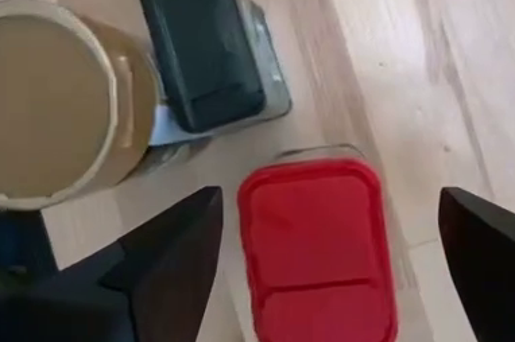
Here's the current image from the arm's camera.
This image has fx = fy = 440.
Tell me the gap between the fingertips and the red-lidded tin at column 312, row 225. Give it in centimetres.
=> 3.3
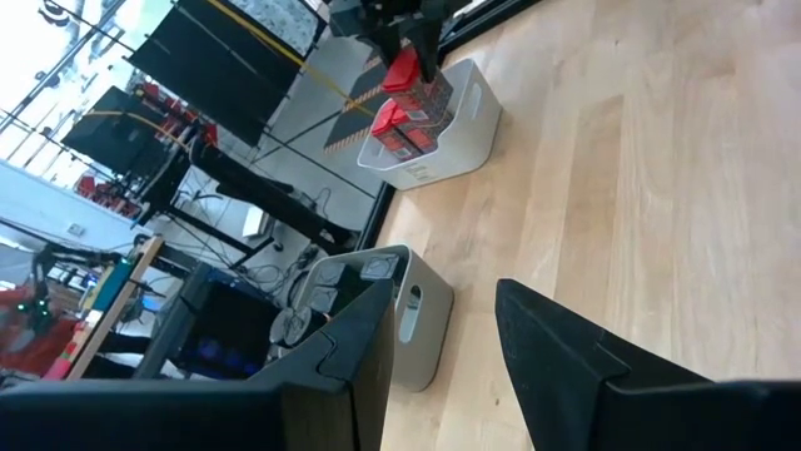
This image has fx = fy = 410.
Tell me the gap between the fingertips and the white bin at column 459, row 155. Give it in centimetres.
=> 43.4
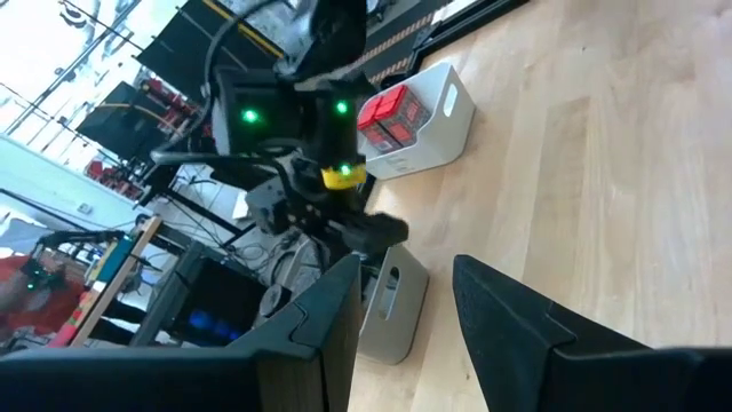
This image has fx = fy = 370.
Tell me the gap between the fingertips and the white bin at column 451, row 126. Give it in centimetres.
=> 44.2
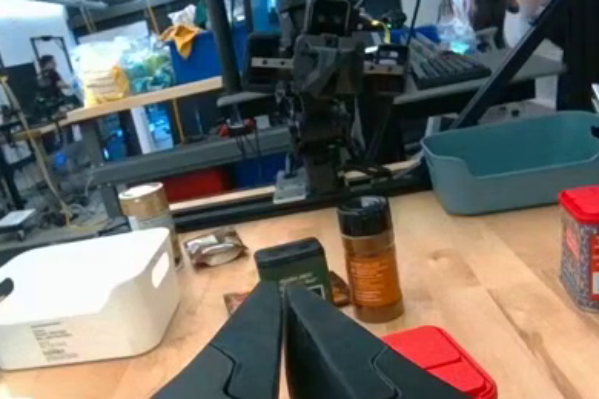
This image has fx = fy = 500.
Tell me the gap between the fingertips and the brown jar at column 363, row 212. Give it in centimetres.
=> 31.5
